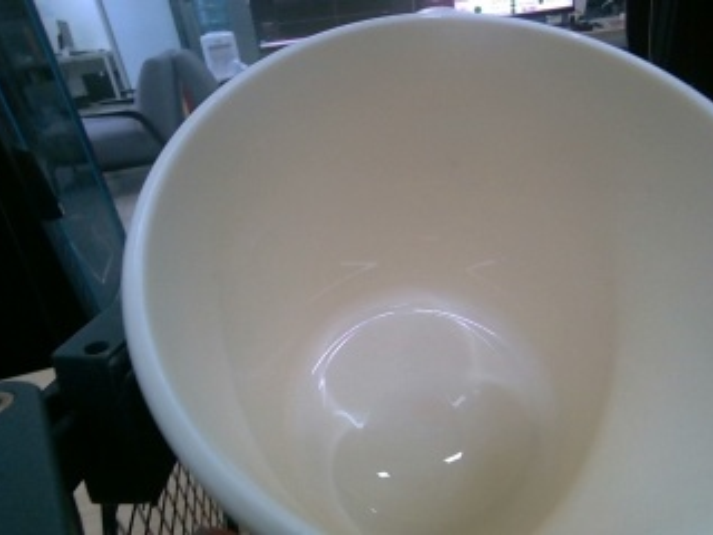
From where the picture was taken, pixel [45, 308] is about 1.195 m away.
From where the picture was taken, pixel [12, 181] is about 1.053 m away.
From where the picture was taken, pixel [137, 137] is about 2.726 m away.
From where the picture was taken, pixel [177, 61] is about 2.686 m away.
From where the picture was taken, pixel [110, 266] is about 1.583 m away.
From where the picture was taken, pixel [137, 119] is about 2.709 m away.
